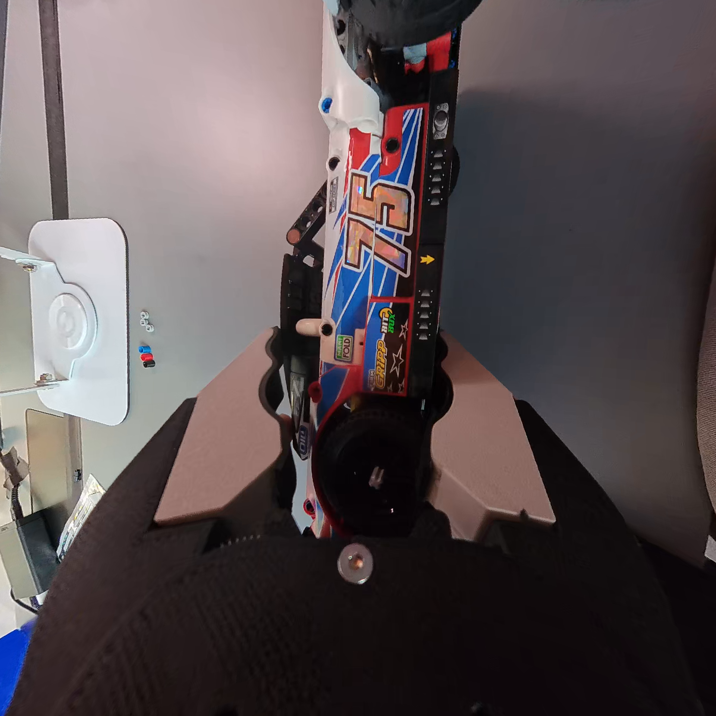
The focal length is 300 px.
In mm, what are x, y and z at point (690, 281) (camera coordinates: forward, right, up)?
(168, 186, 43)

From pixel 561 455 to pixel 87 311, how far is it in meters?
0.441

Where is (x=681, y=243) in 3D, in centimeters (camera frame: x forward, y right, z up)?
(16.8, 18.1, 6.4)

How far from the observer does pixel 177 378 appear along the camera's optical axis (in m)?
0.308

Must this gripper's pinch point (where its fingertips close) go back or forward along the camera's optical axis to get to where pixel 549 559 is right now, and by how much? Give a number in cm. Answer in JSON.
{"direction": "back", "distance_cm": 9.8}

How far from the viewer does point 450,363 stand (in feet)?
0.351

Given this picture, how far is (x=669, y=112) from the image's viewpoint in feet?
0.540

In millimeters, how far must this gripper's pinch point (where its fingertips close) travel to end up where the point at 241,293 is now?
166

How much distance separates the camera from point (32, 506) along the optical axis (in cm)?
42.3

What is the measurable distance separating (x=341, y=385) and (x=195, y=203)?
27.1 centimetres

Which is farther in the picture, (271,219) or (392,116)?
(271,219)

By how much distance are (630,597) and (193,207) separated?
35.5cm

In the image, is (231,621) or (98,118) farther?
(98,118)

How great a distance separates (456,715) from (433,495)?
0.038 m

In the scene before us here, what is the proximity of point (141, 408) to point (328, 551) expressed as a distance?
364 mm

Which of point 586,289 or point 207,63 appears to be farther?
point 207,63

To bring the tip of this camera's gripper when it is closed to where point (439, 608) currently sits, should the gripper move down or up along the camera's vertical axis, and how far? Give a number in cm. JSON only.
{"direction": "down", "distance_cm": 5.2}

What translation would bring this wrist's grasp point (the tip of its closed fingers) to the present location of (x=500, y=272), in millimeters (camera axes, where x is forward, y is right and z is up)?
(48, 95, 43)

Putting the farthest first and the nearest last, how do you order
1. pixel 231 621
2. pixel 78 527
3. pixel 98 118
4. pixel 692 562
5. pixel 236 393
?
pixel 78 527, pixel 98 118, pixel 692 562, pixel 236 393, pixel 231 621

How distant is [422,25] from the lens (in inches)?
3.04

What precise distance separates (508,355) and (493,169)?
123 millimetres

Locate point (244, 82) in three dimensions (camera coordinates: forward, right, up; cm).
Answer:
(25.1, -9.5, 23.1)

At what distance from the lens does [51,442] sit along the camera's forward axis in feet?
1.289

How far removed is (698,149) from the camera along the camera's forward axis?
6.38 inches

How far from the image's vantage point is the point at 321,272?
0.449 ft

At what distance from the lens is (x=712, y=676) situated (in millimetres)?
166

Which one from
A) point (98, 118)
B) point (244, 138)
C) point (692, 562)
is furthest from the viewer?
point (98, 118)
